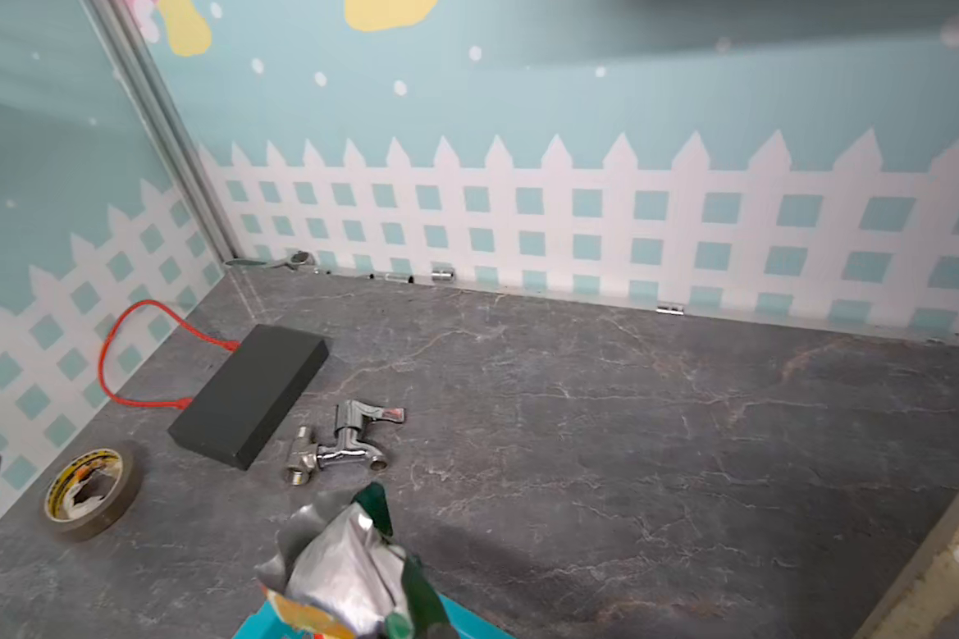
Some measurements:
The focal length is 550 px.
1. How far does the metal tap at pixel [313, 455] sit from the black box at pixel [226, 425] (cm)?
About 10.9 cm.
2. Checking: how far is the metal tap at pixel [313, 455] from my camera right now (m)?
About 0.511 m.
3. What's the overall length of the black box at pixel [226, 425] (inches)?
About 6.5 in.
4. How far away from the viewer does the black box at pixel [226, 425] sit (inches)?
About 22.0 in.
